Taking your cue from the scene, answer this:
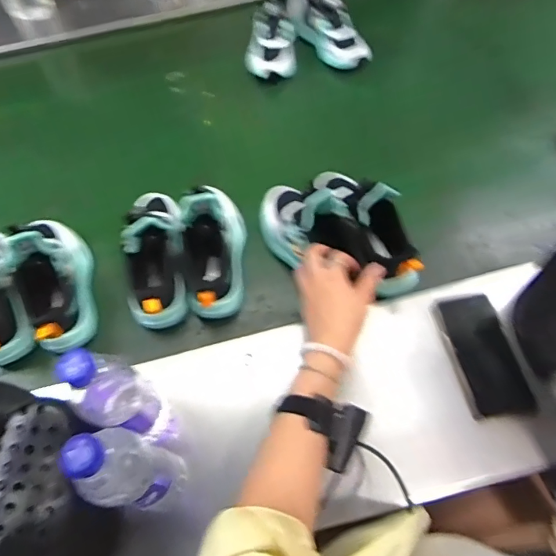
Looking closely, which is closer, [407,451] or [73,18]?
[407,451]

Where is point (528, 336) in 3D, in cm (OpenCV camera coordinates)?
(32.9, 7.7, 61.8)

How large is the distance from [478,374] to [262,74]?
0.667m

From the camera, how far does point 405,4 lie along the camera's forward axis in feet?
3.987

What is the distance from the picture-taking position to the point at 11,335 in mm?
610

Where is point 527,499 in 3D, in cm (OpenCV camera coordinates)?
(34.7, 30.8, 66.1)

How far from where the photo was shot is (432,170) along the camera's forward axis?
2.866 ft

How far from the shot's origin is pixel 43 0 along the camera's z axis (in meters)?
1.009

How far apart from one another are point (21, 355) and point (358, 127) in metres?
0.738

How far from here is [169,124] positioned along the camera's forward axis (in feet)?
3.360

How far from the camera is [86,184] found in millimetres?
987

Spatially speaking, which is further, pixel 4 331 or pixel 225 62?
pixel 225 62

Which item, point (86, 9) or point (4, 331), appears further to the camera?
point (86, 9)

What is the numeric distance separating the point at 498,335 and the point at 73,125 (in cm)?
93.2

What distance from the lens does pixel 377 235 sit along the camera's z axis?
2.248 ft

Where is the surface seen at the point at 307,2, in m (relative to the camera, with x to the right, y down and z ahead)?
(0.060, -0.567, 0.924)

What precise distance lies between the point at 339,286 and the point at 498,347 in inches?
9.91

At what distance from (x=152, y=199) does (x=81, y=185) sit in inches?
14.40

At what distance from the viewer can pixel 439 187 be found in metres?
0.863

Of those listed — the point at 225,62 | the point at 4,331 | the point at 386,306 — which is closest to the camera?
the point at 4,331

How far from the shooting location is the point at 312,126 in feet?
3.210

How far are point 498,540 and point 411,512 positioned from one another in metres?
0.288

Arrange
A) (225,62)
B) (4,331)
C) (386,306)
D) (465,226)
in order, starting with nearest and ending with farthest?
1. (4,331)
2. (386,306)
3. (465,226)
4. (225,62)
